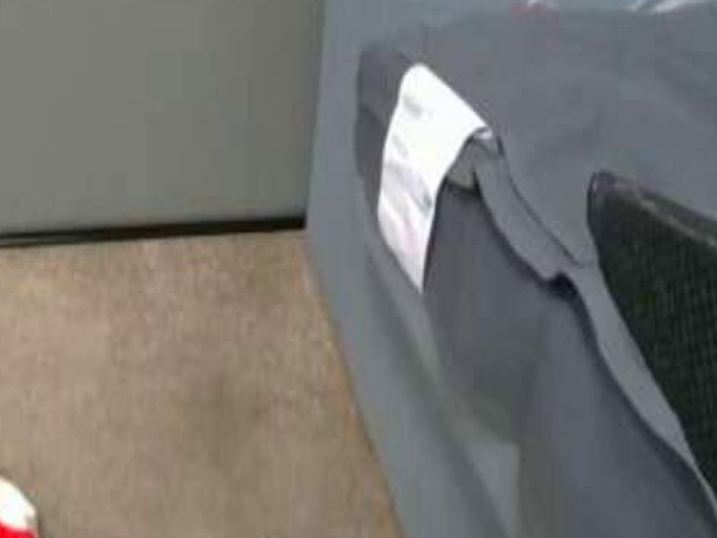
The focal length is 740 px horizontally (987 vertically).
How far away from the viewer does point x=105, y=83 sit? 75.3 centimetres
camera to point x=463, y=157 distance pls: 40.9 centimetres
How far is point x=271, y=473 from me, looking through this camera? 63.7 centimetres
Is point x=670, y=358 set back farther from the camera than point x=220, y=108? nope
